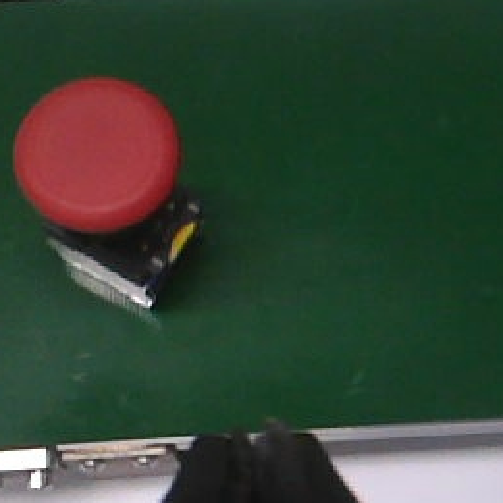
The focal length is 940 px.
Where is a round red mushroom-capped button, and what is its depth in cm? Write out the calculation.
Location: (99, 149)
Edges: (14, 155), (178, 155)
Apparent size = 178 − 14 = 164 px
Real size ≈ 4.0 cm
Distance from the camera = focal length × real size / apparent size = 940 × 4.0 / 164 = 22.9 cm
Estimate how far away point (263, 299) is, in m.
0.285
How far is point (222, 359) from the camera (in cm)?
28.0
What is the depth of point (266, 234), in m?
0.291
